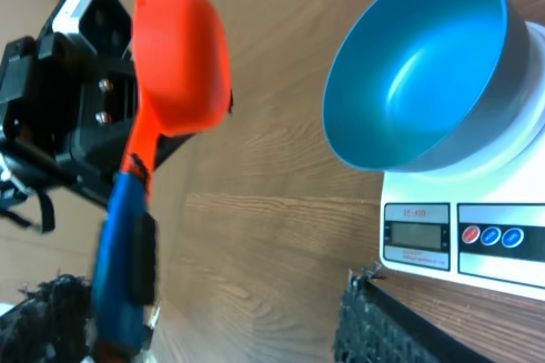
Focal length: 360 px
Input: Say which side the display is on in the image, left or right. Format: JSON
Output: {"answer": "right"}
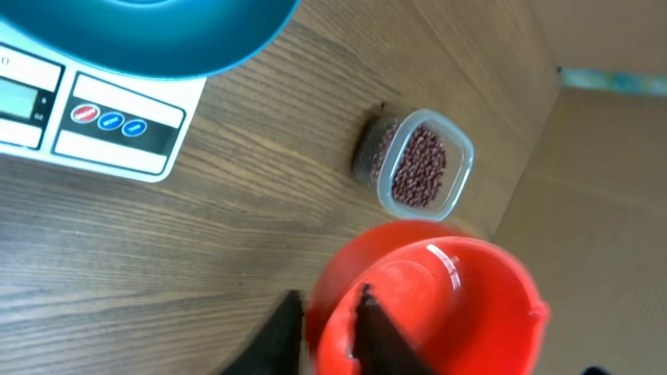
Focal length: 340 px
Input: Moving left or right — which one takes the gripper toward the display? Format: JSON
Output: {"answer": "left"}
